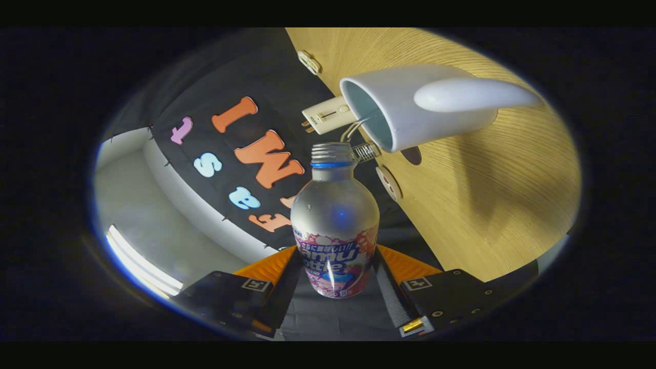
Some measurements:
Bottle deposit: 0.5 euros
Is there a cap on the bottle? No, it's open.
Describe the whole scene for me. A gripper with orange and black jaws holds an open bottle with a colorful label in front of a wide-angle camera. Behind it, a white cup-like object with a rounded handle lies on its side on a pale wood surface, with metal pieces at its mouth. To the left, colorful letters are laid out on a dark surface.
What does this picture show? A robotic gripper holds an uncapped bottle near a tipped white cup-like object on a wooden surface, with colorful letters on a dark surface nearby.
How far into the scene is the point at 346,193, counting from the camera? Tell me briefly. About 10.4 centimeters.
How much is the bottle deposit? 0.5 euros
